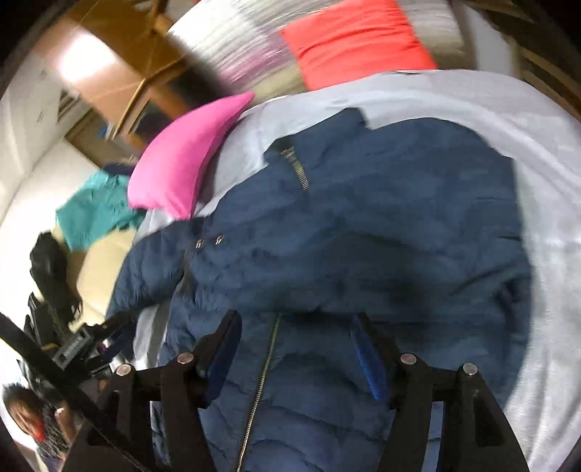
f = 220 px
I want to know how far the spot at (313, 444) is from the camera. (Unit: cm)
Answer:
13.9
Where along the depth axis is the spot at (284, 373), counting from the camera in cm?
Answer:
19.1
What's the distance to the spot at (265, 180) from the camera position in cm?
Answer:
36.1
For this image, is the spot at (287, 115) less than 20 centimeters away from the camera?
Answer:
No.
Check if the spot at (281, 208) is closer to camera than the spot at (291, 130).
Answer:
Yes.
